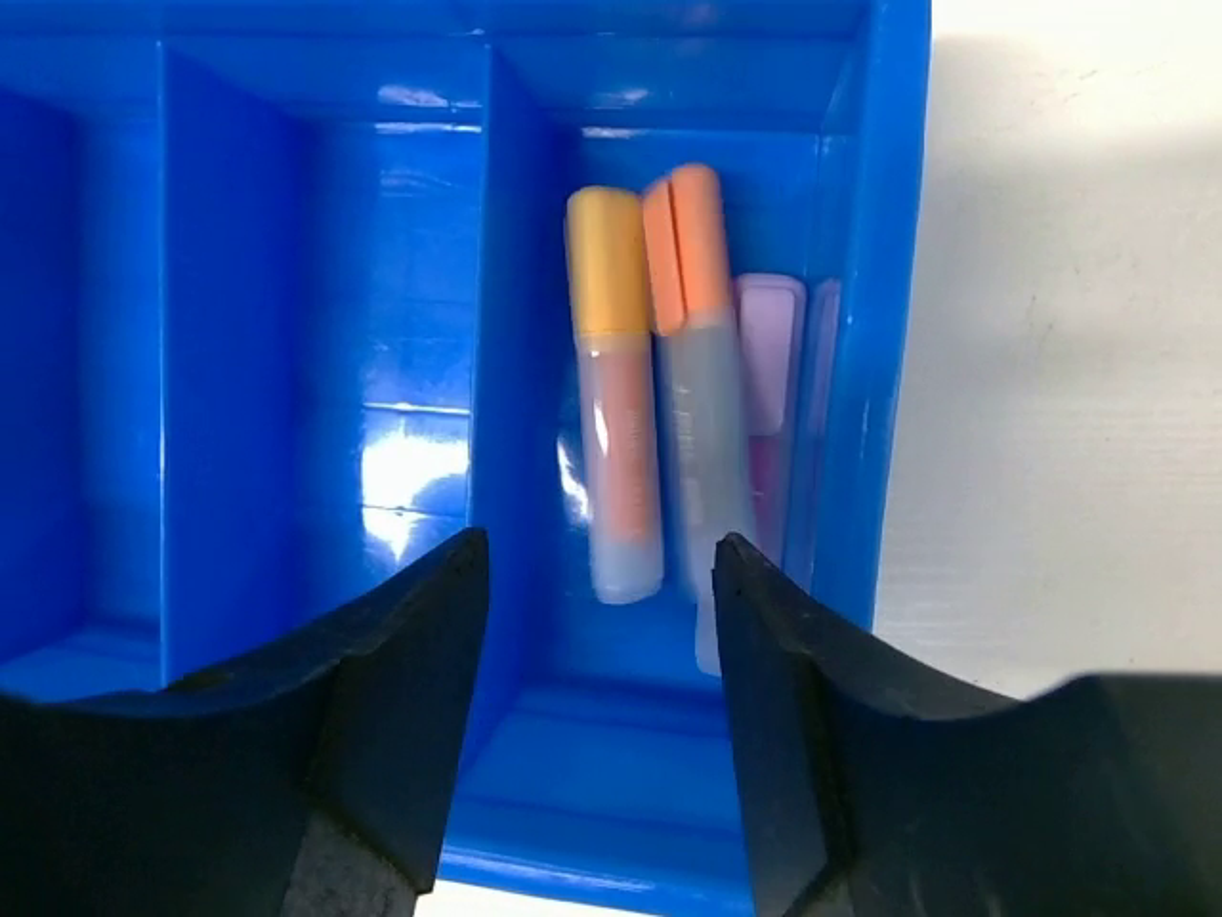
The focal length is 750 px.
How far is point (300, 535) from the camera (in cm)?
24.9
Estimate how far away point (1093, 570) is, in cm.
22.1
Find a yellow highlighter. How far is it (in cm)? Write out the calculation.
Pixel: (608, 281)
Endpoints: (602, 188), (632, 600)
Apparent span = √((632 − 602)² + (600 − 188)²) = 413 px
True span ≈ 11.5 cm
Distance = focal length × true span ÷ apparent span = 750 × 11.5 ÷ 413 = 20.9 cm
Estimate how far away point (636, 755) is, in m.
0.206
